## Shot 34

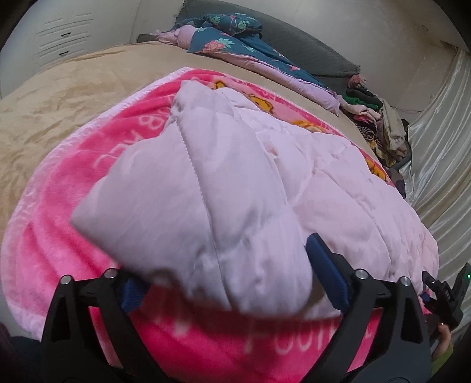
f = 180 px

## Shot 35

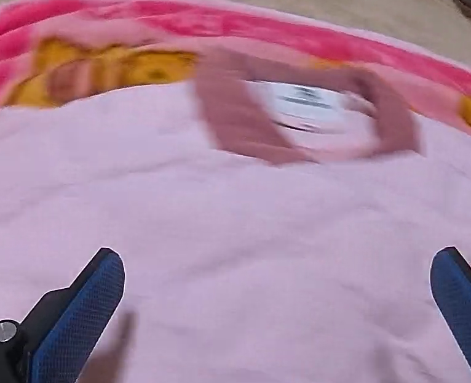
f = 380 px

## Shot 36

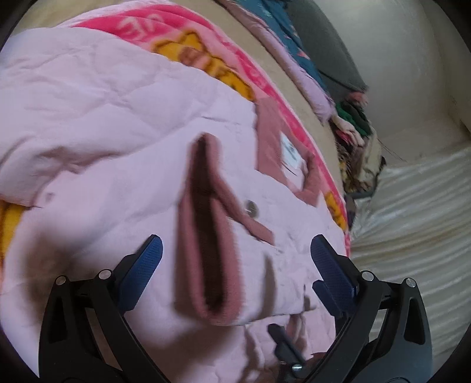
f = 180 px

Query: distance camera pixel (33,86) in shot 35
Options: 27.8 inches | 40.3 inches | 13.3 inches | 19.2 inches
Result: 13.3 inches
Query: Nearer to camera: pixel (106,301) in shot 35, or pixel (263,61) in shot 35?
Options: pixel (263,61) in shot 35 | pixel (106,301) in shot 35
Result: pixel (106,301) in shot 35
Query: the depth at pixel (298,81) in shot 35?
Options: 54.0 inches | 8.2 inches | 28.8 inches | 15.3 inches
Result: 15.3 inches
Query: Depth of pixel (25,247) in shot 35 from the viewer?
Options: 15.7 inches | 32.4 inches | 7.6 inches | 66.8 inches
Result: 7.6 inches
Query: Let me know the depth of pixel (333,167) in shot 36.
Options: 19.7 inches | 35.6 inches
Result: 35.6 inches
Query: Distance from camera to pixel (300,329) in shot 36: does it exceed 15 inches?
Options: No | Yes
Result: No
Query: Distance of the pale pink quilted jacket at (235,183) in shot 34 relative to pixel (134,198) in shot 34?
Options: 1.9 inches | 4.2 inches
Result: 1.9 inches
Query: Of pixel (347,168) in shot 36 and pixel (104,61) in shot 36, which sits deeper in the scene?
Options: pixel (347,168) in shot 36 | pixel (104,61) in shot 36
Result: pixel (347,168) in shot 36
